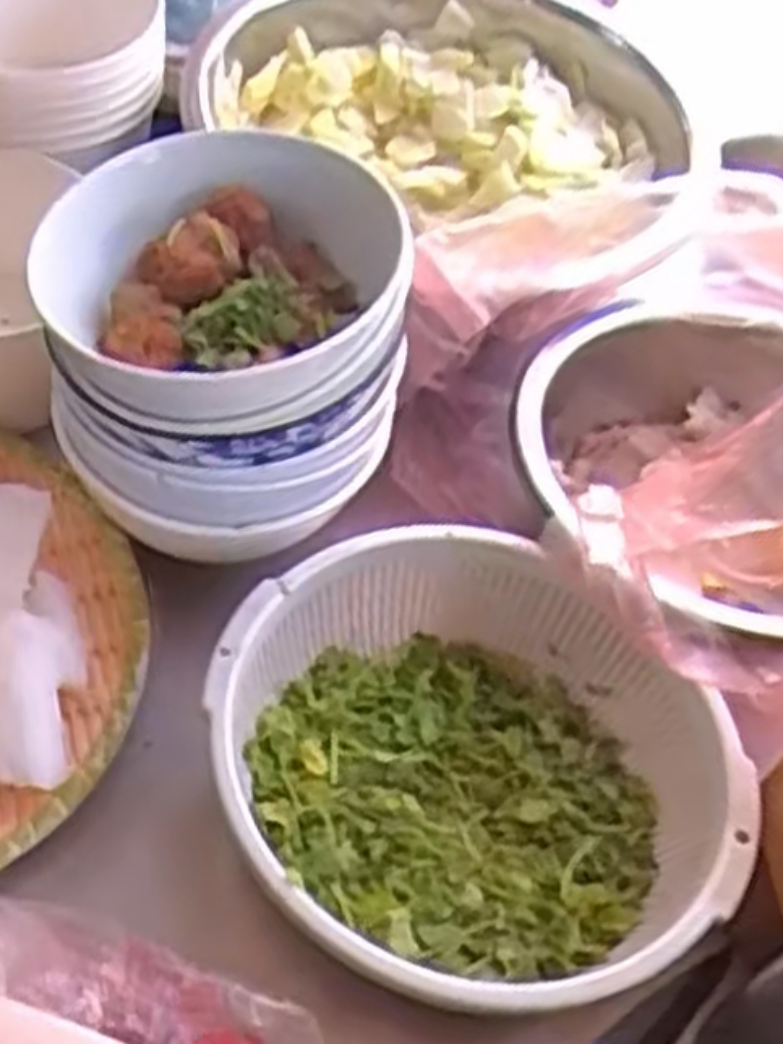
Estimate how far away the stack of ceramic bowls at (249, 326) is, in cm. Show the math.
Endpoints: (218, 132), (218, 563)
Actual size ≈ 18.6 cm
Size in the image = 563 - 132 = 431 px
Focal length ≈ 1280 px
Distance = focal length * actual size / size in the image = 1280 * 18.6 / 431 = 55.2 cm
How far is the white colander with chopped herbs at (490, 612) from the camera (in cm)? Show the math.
Endpoints: (213, 769), (756, 769)
Actual size ≈ 21.1 cm
Size in the image = 756 - 213 = 543 px
Distance = focal length * actual size / size in the image = 1280 * 21.1 / 543 = 49.7 cm
